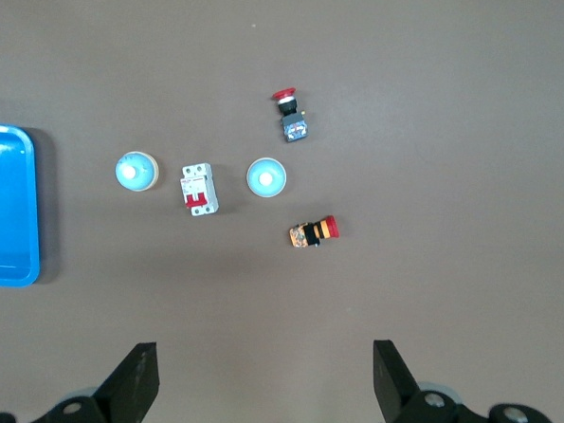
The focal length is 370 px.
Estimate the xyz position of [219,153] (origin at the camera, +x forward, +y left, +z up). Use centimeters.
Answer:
(60.4, 10.2, 9.5)

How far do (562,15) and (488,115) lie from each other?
0.593 ft

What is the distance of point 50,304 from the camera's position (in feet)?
2.14

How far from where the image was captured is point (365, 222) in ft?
2.03

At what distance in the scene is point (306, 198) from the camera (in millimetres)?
613

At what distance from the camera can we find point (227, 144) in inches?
23.67

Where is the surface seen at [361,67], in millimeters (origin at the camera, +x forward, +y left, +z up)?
(578, -126, 227)

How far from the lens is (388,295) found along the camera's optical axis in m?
0.64

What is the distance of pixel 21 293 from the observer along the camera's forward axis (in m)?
0.65

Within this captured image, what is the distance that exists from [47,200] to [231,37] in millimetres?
408

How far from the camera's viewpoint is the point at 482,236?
0.62m

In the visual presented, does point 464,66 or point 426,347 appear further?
point 426,347

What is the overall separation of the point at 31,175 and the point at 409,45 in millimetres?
629

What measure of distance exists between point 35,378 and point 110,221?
0.34m

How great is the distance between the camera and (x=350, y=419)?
68.0cm

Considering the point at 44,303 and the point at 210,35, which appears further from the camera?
the point at 44,303

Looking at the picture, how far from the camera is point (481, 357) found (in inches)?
25.77

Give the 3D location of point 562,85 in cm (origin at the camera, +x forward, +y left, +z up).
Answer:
(57.6, -45.1, 20.2)

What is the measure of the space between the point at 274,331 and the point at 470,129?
0.48 meters

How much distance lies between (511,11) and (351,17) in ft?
0.82

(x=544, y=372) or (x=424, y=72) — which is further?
(x=544, y=372)
